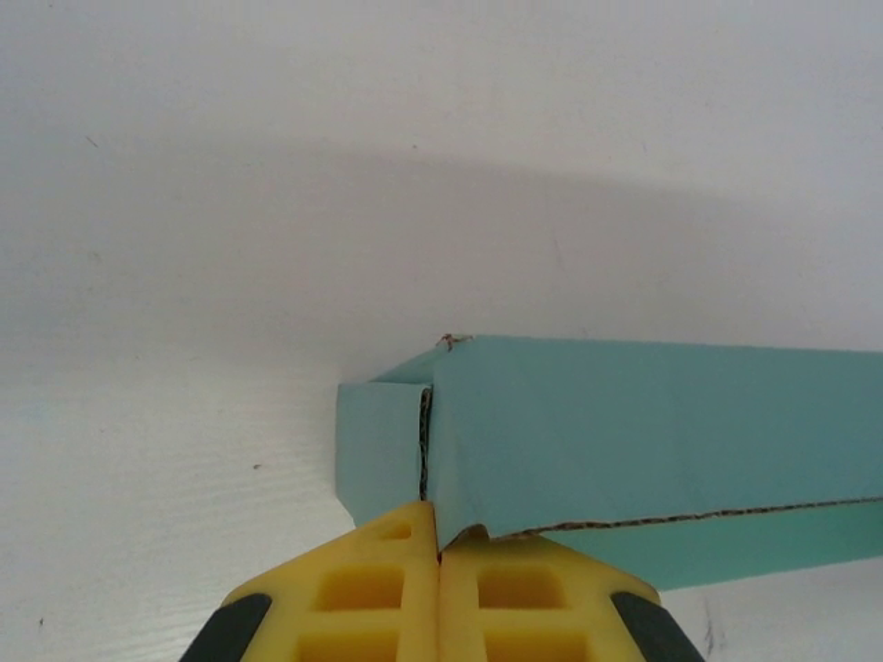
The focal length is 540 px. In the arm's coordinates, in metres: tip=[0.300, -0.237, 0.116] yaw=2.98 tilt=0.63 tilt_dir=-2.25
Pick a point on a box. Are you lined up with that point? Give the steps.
Box: pixel (635, 428)
Where the gripper would land, going straight down: (359, 460)
Error right in the picture ≈ 0.025 m
Error up in the picture ≈ 0.018 m
Picture right, in the arm's axes = (cos(yaw), sin(yaw)) = (cos(2.98), sin(2.98)) = (-0.987, 0.161)
Picture up, in the arm's axes = (-sin(yaw), cos(yaw)) = (-0.161, -0.987)
Move = error right × picture right + error up × picture up = 0.025 × (-0.987, 0.161) + 0.018 × (-0.161, -0.987) = (-0.028, -0.014) m
New position = tip + move = (0.300, -0.237) + (-0.028, -0.014) = (0.272, -0.251) m
Length of the move = √((-0.028)² + (-0.014)²) = 0.031 m
Lined up (within 0.02 m)? 0.031 ≥ 0.02, so no
